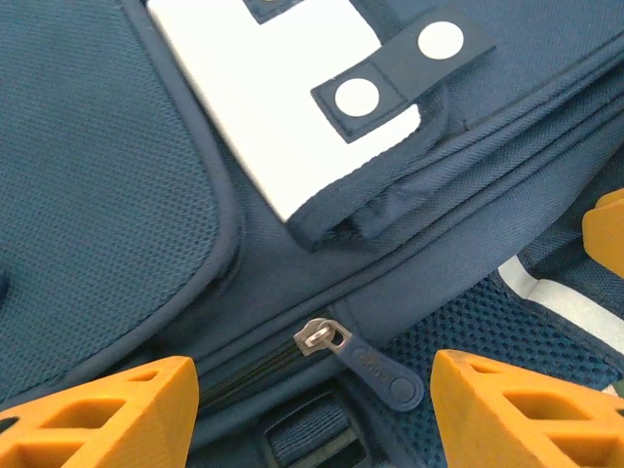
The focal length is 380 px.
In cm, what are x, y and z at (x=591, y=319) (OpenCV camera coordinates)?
(9.4, 2.9, 12.5)

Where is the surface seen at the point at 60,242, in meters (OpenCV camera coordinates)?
(-0.078, 0.003, 0.119)

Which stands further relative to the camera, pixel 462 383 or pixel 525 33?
pixel 525 33

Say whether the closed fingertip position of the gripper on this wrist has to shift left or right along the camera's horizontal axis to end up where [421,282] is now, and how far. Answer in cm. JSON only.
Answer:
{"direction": "right", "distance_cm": 3.7}

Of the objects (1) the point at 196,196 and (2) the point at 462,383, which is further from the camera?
(1) the point at 196,196

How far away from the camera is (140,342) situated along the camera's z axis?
110mm

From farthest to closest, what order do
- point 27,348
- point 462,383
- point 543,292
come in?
point 543,292 > point 27,348 > point 462,383

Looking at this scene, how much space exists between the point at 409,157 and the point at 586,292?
80 millimetres

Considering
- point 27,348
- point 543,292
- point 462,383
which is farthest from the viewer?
point 543,292

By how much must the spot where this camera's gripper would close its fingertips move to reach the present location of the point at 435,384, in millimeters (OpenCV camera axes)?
(30, 3, -2)

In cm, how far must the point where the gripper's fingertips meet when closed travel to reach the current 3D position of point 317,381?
3.6

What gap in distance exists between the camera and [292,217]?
11.9 cm

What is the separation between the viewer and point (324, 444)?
0.389 feet

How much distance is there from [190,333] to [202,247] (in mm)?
34

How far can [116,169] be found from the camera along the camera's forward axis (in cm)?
12.2

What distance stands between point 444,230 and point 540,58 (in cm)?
6.3

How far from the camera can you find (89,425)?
0.07 meters

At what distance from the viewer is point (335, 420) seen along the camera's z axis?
0.12 metres

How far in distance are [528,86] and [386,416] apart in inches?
4.54

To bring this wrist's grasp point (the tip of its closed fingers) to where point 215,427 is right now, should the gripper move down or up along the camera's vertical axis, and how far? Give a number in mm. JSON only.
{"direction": "down", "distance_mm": 31}

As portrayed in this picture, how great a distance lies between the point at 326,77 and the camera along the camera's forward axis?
129mm

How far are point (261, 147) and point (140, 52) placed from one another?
5.6 cm

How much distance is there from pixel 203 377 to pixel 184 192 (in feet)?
0.20

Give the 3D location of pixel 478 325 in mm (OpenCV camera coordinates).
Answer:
(60, 33, 134)

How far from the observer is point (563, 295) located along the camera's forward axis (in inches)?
5.16

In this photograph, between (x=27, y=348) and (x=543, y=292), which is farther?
(x=543, y=292)

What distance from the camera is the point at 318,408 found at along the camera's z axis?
12.5cm
